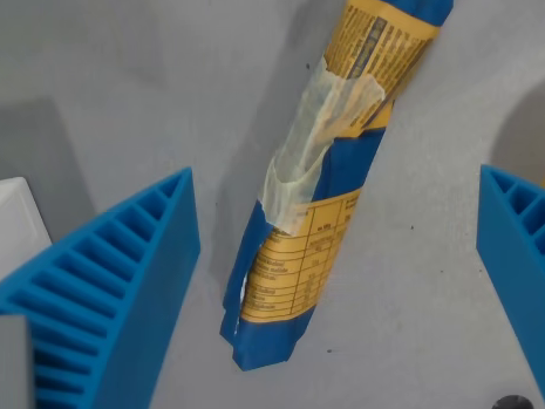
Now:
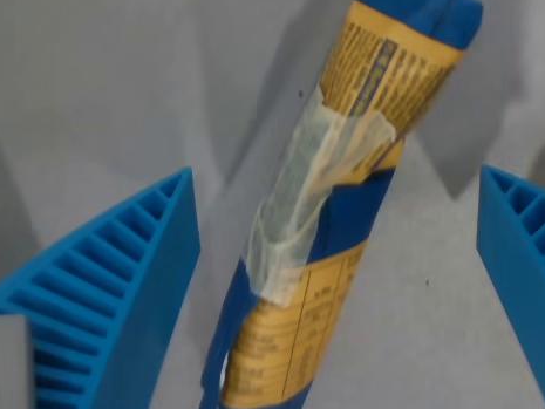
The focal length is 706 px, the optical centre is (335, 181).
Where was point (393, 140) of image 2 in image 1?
[383, 100]
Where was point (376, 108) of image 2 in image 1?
[369, 72]
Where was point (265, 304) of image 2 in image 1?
[277, 233]
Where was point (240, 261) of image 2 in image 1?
[257, 201]
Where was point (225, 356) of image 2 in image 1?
[244, 277]
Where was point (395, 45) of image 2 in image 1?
[385, 22]
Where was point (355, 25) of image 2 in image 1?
[353, 7]
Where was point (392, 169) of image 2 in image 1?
[383, 128]
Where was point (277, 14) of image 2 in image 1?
out of view
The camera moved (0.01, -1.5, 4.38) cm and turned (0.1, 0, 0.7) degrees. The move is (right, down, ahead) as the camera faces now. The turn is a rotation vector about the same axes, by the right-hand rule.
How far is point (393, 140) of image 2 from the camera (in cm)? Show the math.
Same point in image 1: (383, 100)
Lens distortion: small
Without the rotation = (383, 100) rotated by (-0.1, 0, -0.7) degrees = (382, 101)
Disparity in y = 101 - 140 = -39 px
Pixels from centre = 101 - 181 = -80 px
Depth = (focal length · move down - pixels from centre · move ahead) / disparity = (706 · (-1.5) - (-80) · 4.38) / (-39) = (-1059 - (-350.4)) / (-39) = -708.6 / (-39) = 18.2 cm
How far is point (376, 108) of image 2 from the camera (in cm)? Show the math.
Same point in image 1: (369, 72)
Lens distortion: small
Without the rotation = (369, 72) rotated by (-0.1, 0, -0.7) degrees = (368, 73)
Disparity in y = 73 - 108 = -35 px
Pixels from centre = 73 - 181 = -108 px
Depth = (focal length · move down - pixels from centre · move ahead) / disparity = (706 · (-1.5) - (-108) · 4.38) / (-35) = (-1059 - (-473.04)) / (-35) = -585.96 / (-35) = 16.7 cm
